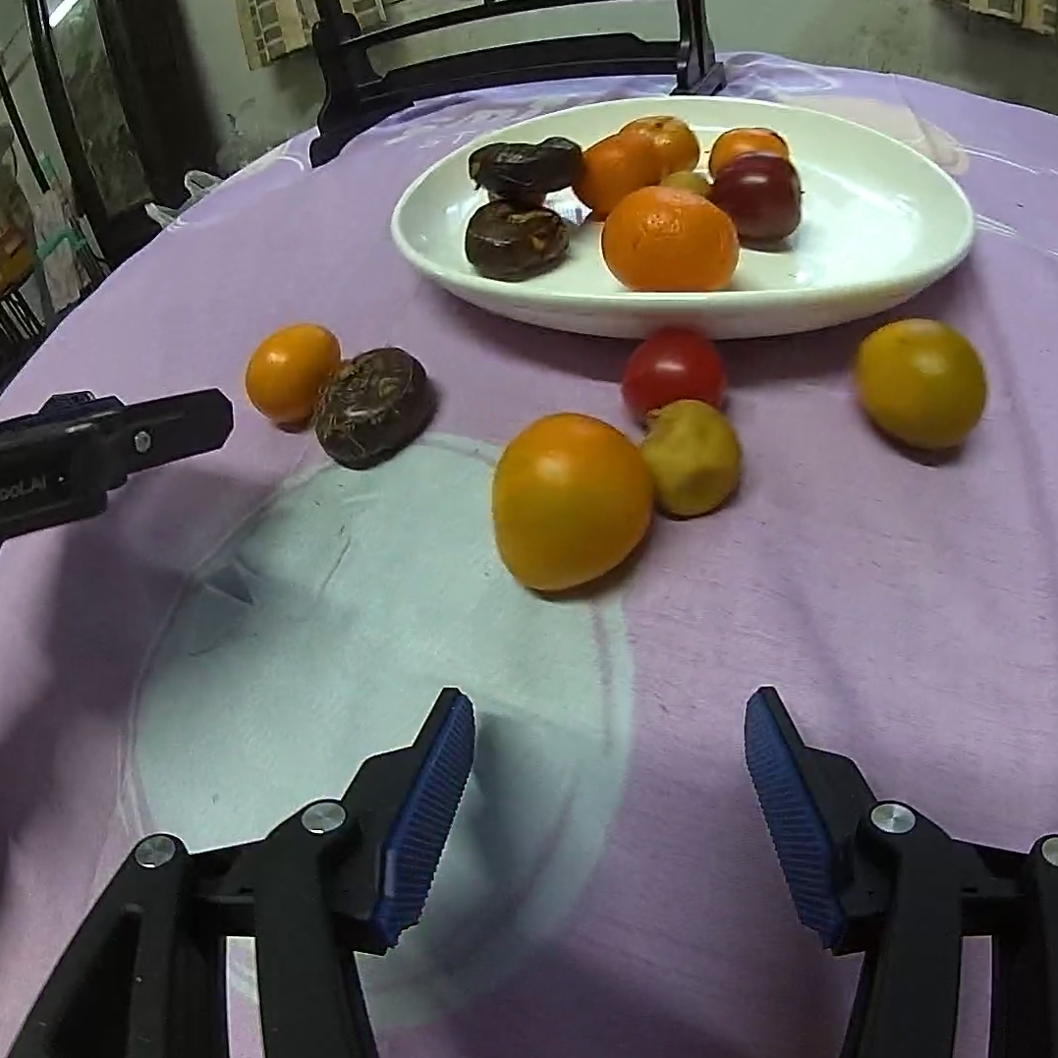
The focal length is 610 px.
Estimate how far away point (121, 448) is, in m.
0.11
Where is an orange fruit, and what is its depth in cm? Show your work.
Location: (572, 483)
Edge pixels: (572, 414), (572, 586)
Size in the image = 586 - 414 = 172 px
Physical size ≈ 4.0 cm
Distance = focal length · physical size / size in the image = 610 · 4.0 / 172 = 14.2 cm
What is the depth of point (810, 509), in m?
0.16
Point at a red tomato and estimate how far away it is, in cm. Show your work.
Location: (676, 363)
Edge pixels: (621, 378), (721, 363)
Size in the image = √((721 - 621)² + (378 - 363)²) = 101 px
Physical size ≈ 2.8 cm
Distance = focal length · physical size / size in the image = 610 · 2.8 / 101 = 16.9 cm
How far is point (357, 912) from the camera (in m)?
0.06
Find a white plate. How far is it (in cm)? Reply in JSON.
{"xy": [883, 226], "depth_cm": 22.5}
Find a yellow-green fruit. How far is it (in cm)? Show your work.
Location: (693, 448)
Edge pixels: (676, 402), (710, 511)
Size in the image = √((710 - 676)² + (511 - 402)²) = 114 px
Physical size ≈ 2.9 cm
Distance = focal length · physical size / size in the image = 610 · 2.9 / 114 = 15.5 cm
